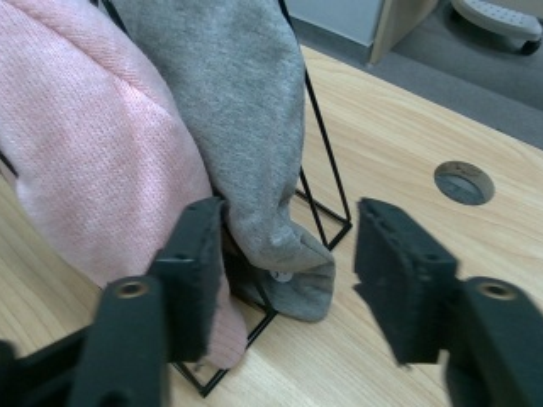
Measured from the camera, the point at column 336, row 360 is twenty-three centimetres away.
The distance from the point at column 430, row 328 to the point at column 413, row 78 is one hundred forty-seven centimetres.
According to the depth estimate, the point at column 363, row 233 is ten centimetres from the camera.
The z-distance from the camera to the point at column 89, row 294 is twenty-five centimetres.
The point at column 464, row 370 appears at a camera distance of seven centimetres.
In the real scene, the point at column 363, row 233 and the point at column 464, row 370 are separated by four centimetres, point to point.
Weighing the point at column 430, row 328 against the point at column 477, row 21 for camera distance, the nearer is the point at column 430, row 328.
